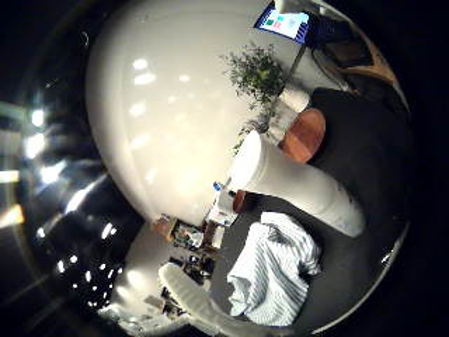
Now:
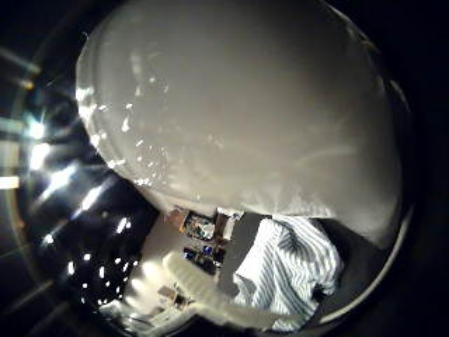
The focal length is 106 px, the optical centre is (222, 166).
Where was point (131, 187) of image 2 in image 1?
[118, 193]
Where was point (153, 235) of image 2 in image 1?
[138, 243]
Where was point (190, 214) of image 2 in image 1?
[177, 222]
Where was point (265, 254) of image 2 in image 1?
[257, 250]
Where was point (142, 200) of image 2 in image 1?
[128, 207]
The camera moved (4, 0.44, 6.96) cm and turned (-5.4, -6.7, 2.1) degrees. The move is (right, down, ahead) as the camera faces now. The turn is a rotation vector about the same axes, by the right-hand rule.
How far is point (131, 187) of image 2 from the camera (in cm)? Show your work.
Match in image 1: (118, 193)
Lens distortion: too large to triangulate
Estimated depth ≈ 349.4 cm
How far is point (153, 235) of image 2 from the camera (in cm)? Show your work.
Match in image 1: (138, 243)
Lens distortion: too large to triangulate
Estimated depth ≈ 481.6 cm
